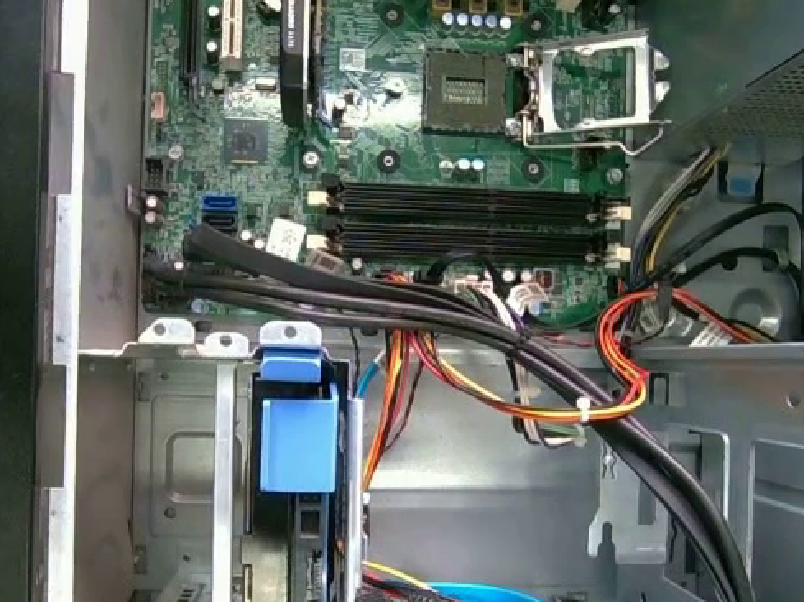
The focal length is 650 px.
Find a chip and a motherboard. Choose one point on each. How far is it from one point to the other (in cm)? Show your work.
Chip: at (464, 89), depth: about 33.2 cm
Motherboard: at (336, 99), depth: about 32.5 cm
Gap in the image plane: about 6.6 cm
Depth gap = 33.2 - 32.5 = 0.7 cm
Straight-line distance = sqrt(gap in the image plane^2 + depth gap^2) = sqrt(6.6^2 + 0.7^2) = 6.6 cm
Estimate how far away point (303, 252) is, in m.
0.311
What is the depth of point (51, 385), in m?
0.168
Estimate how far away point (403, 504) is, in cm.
34.7
